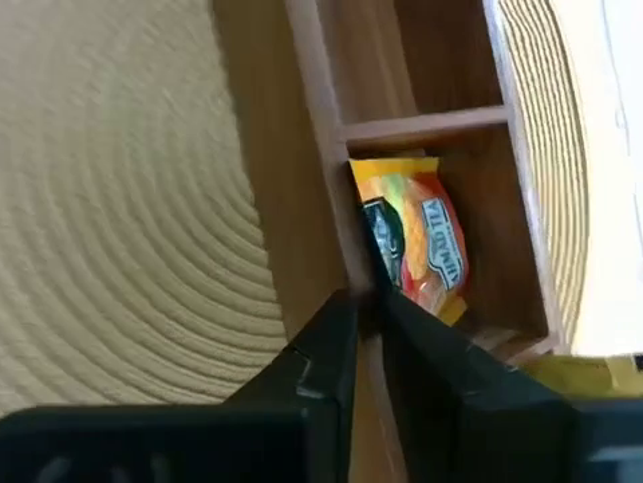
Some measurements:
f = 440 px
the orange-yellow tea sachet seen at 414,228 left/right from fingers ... right by 0.014m
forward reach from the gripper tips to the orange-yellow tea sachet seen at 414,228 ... 0.035m
